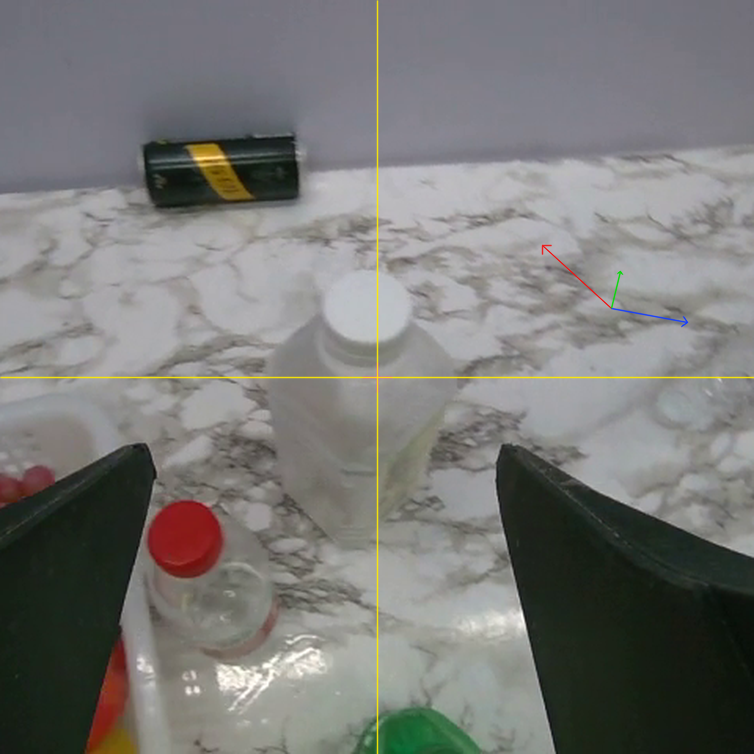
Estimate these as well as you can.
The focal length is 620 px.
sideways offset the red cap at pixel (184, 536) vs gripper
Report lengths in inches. 2.5 left
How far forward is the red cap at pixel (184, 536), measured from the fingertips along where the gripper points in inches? 1.4
